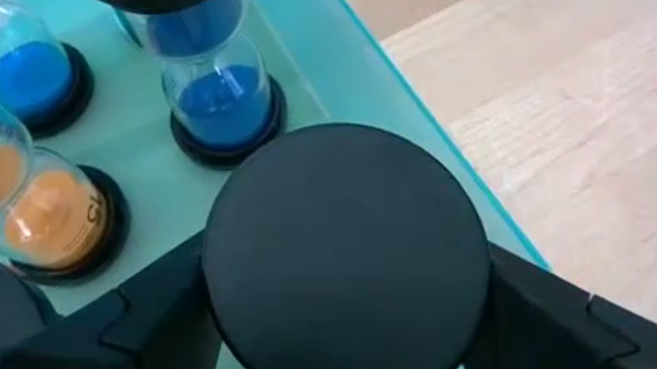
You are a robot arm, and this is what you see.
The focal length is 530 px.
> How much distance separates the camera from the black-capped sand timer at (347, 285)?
The depth is 7.7 cm.
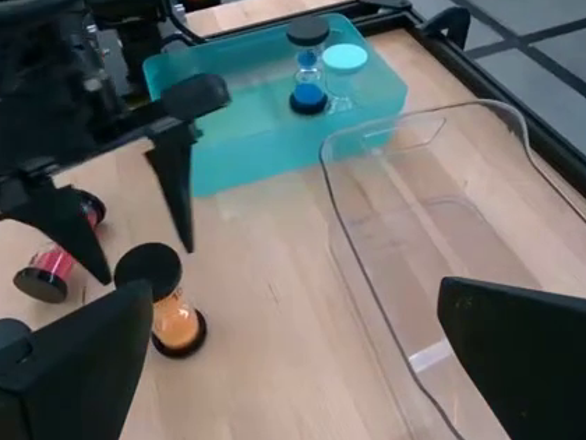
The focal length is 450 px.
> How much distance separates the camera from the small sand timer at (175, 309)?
The depth is 32.9 cm.
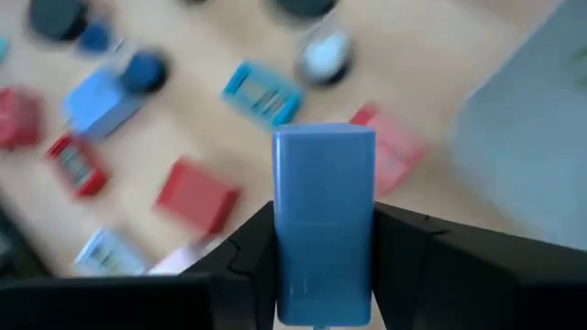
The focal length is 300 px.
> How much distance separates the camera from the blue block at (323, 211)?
The depth is 7.5 cm.
